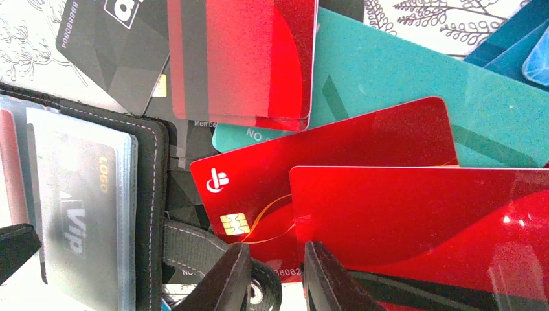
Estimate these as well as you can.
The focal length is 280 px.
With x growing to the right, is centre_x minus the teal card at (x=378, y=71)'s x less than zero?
yes
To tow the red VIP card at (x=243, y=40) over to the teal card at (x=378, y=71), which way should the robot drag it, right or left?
right
